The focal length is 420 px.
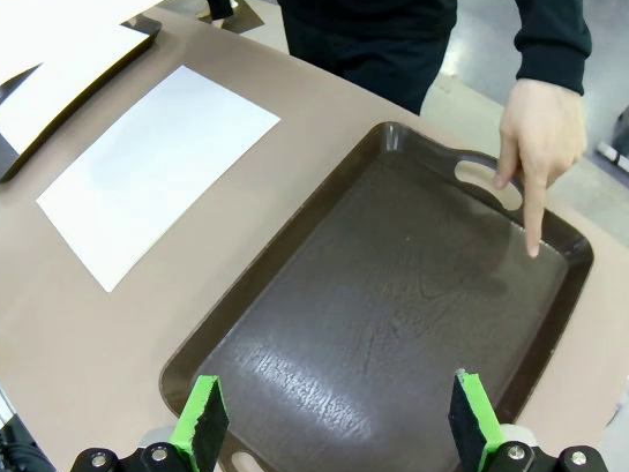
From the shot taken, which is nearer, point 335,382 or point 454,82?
point 335,382

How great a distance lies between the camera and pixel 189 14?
7.161ft

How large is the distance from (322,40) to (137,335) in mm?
551

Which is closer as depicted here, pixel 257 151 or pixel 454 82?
pixel 257 151

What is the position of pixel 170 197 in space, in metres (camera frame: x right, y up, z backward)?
(-0.170, 0.046, -0.470)

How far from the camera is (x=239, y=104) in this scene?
1.736ft

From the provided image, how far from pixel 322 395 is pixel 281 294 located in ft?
0.346

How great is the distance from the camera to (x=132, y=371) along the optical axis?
38.2 centimetres

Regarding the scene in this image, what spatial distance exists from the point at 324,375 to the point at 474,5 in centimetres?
249.3

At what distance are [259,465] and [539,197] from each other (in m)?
0.343

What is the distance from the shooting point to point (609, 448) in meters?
1.047

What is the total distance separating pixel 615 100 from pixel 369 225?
216.0 centimetres

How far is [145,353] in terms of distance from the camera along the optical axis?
1.275 ft

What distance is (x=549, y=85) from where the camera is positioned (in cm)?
31.6

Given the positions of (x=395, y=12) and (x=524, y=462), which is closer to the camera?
(x=524, y=462)

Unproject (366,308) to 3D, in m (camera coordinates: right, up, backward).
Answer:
(0.049, -0.069, -0.391)

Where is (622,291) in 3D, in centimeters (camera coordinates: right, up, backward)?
(34.7, -5.8, -37.6)

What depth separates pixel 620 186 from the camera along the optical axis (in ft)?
4.911

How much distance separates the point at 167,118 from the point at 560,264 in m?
0.521

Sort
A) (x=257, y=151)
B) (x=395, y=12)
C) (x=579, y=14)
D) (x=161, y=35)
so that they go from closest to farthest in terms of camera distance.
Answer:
(x=579, y=14) → (x=257, y=151) → (x=395, y=12) → (x=161, y=35)

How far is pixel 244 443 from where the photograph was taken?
1.110ft

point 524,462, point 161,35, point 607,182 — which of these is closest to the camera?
point 524,462

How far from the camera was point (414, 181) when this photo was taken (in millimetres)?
449
